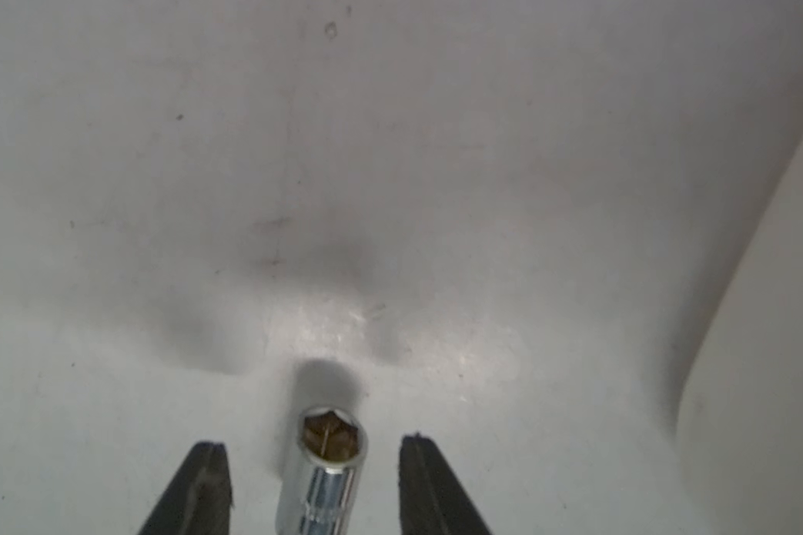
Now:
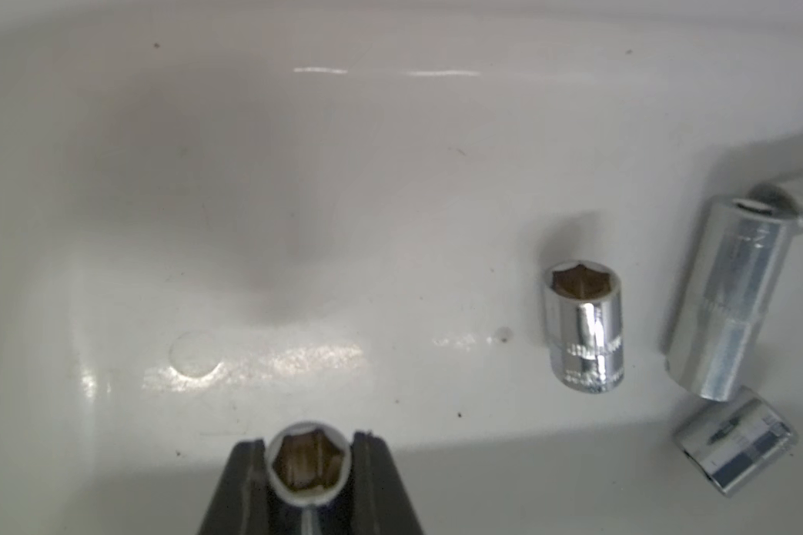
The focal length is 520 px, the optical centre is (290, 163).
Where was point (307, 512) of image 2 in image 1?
moved
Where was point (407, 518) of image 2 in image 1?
on the gripper
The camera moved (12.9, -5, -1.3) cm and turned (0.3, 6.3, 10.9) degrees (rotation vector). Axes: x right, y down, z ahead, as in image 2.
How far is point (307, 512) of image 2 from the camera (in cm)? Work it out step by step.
Same point in image 1: it moved, so can't triangulate
Depth by eye ≈ 8.0 cm
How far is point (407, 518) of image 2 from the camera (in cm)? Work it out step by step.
Same point in image 1: it moves with the camera, so can't triangulate
Depth by eye ≈ 7.2 cm
